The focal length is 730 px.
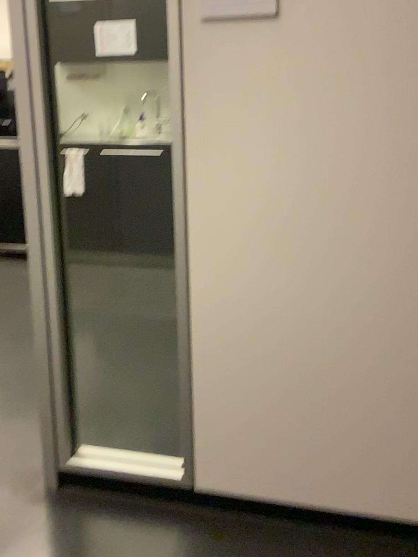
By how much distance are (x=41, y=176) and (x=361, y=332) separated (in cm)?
104

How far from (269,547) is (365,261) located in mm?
875

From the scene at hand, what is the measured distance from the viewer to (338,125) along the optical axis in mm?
1888

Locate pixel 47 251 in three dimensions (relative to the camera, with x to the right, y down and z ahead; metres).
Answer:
(-0.50, -0.09, 2.25)

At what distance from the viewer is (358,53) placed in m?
1.82

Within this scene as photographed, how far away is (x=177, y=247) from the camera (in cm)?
212

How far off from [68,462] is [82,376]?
0.88m

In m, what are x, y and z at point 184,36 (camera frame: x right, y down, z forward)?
(-0.07, -0.66, 1.93)

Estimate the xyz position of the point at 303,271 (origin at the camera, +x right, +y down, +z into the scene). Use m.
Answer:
(0.26, -0.02, 2.03)

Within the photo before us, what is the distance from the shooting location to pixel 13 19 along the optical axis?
80.2 inches

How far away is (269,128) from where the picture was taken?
1.94 m

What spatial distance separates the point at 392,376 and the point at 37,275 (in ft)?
3.63

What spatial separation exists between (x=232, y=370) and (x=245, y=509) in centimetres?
46

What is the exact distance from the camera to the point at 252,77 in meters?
1.92

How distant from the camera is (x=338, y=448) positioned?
2.15m

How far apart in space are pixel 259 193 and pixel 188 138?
25 centimetres

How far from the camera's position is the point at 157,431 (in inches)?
112

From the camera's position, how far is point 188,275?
212 centimetres
